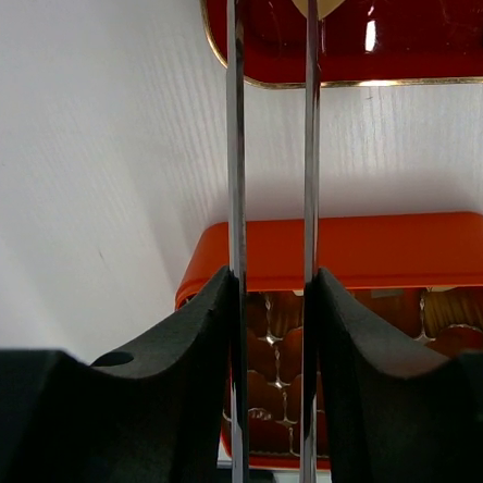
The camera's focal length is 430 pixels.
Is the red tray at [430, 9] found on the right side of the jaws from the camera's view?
yes
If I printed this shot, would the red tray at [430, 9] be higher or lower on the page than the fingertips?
higher
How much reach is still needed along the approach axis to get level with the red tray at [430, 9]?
~10.8 cm
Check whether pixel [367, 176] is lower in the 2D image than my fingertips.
no
